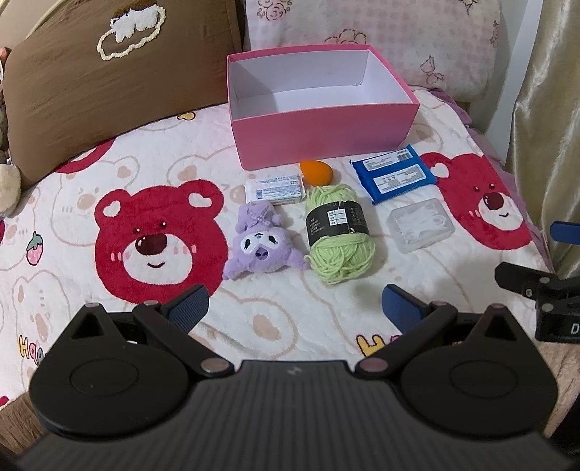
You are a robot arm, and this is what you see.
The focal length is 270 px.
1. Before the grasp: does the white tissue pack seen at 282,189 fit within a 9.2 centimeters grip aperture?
yes
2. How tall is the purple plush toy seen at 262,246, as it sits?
2.8 centimeters
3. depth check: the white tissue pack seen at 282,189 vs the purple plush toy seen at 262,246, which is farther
the white tissue pack
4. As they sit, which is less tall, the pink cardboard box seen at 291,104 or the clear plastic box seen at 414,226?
the clear plastic box
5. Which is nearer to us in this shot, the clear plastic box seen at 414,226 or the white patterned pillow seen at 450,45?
the clear plastic box
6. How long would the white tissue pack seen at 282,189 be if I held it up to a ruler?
8.5 centimeters
